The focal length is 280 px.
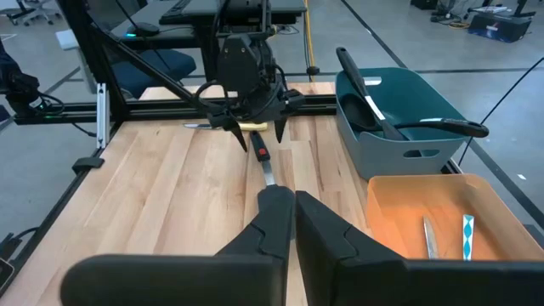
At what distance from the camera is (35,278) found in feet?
1.319

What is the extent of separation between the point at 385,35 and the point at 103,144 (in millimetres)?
3903

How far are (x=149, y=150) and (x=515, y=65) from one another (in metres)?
3.720

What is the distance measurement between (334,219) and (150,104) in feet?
2.467

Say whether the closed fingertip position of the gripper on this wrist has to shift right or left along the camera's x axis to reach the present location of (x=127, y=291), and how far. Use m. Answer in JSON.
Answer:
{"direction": "left", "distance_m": 0.029}

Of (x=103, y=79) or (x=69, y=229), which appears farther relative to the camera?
(x=103, y=79)

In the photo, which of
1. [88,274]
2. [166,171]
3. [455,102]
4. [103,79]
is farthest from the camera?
[455,102]

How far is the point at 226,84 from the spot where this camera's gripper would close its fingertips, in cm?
33.9

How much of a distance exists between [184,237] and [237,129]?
207 millimetres

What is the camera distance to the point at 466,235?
422 millimetres

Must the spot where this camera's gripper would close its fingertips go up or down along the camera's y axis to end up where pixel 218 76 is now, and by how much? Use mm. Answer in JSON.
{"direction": "up", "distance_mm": 134}

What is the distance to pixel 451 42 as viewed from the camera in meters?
3.378

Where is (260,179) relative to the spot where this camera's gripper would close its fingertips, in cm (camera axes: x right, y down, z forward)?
(-2.8, 3.0, 43.1)

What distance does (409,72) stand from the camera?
0.616 metres

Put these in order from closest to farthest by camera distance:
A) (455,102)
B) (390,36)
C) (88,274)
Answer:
(88,274) → (455,102) → (390,36)

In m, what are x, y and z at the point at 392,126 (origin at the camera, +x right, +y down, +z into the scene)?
(0.236, -0.055, 0.527)

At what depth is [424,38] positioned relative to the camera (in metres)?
3.512

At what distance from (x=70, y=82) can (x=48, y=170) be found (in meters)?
1.416

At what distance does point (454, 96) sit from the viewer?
2.421 m

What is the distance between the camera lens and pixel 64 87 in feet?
8.830

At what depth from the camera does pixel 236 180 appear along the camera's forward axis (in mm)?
540

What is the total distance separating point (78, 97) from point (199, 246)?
109.26 inches

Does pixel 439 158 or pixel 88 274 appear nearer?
pixel 88 274

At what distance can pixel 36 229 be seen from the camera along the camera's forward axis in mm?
460

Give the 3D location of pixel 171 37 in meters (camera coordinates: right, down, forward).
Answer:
(-0.369, -0.441, 1.032)

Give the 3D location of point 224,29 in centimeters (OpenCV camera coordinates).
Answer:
(-6.9, -19.3, 42.3)
